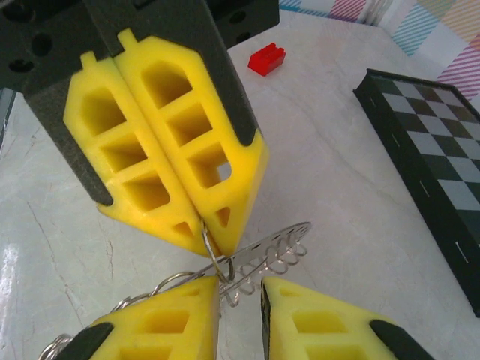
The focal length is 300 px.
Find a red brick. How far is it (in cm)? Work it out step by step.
Position in the image: (268, 58)
Edges: (260, 49), (274, 69)
Span in pixels = √((274 - 260)² + (69 - 49)²) = 24 px
True span ≈ 3.7 cm
Distance from the camera = focal length · true span / span in pixels = 300 · 3.7 / 24 = 46.2 cm
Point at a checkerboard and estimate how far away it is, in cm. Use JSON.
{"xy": [427, 150], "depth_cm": 36.5}
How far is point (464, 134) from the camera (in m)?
0.41
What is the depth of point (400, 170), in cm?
38.3
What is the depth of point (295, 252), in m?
0.28
